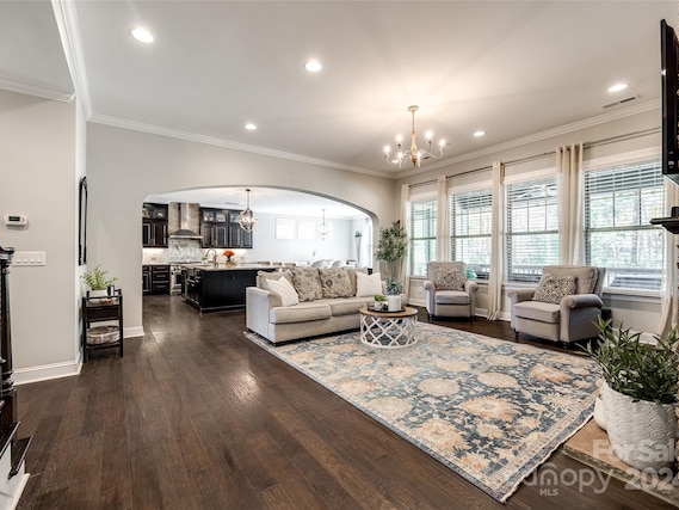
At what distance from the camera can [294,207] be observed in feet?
35.5

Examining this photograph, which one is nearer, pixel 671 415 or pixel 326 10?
pixel 671 415

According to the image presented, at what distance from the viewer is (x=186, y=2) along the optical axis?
92.5 inches

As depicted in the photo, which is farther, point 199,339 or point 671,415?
point 199,339

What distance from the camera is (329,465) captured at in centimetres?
179

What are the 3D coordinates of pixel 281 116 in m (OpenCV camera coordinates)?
(-0.78, -1.85, 4.29)

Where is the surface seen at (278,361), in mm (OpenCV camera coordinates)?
(-663, 1151, 3485)

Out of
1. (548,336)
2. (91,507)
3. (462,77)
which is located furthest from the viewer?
(548,336)

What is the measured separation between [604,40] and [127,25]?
402 cm

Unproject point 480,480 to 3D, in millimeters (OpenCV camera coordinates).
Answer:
(717, 1152, 1660)

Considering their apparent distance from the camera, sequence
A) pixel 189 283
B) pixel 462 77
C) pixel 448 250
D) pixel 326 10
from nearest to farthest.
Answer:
pixel 326 10 < pixel 462 77 < pixel 448 250 < pixel 189 283

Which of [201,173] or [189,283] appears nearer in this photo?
[201,173]

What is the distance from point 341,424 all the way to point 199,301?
520cm

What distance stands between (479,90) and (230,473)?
4.21 meters

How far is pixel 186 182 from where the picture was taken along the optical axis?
485 cm

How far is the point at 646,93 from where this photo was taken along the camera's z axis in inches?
152

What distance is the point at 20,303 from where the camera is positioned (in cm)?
289

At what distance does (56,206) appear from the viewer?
303 cm

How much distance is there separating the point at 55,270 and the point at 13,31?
1948 millimetres

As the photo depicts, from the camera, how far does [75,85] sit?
3.00 m

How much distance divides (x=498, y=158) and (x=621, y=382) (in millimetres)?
4811

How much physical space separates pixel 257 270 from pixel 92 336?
3705mm

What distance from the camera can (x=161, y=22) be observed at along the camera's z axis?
2.53 m
